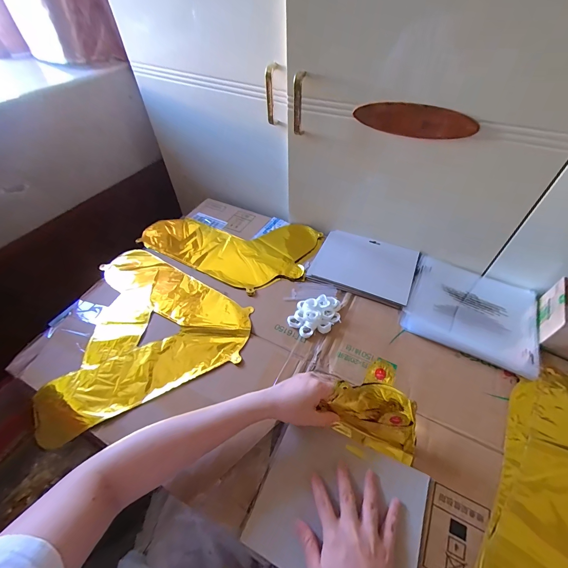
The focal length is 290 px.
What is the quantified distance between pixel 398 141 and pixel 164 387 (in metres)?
0.65

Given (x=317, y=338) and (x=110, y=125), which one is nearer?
(x=317, y=338)

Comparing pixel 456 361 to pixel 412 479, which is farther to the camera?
pixel 456 361

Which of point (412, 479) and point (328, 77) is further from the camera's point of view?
point (328, 77)

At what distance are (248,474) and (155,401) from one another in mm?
184

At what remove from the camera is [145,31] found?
824mm

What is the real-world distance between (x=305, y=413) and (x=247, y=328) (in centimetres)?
19.8

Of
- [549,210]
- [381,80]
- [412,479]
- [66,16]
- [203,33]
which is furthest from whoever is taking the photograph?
[203,33]

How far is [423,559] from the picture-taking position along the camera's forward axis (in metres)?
0.34

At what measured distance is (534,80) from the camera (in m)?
0.54

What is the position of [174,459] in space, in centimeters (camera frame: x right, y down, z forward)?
(-12.7, 20.5, 33.6)

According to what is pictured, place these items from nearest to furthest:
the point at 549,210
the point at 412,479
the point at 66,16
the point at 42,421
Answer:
the point at 412,479, the point at 42,421, the point at 549,210, the point at 66,16

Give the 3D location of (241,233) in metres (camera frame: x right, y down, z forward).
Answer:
(-0.107, -0.128, 0.730)

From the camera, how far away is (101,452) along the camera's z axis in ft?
1.08

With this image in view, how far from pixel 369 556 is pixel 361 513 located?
0.04 m

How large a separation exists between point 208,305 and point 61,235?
2.258ft

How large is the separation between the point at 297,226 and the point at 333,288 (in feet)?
0.73

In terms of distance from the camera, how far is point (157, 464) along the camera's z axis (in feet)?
1.06

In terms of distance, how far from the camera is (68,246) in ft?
3.15

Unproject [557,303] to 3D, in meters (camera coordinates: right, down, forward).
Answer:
(0.470, 0.033, 0.495)

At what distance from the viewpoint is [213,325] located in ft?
1.77

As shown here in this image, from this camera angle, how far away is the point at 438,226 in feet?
2.11

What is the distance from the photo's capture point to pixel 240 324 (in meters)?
0.54
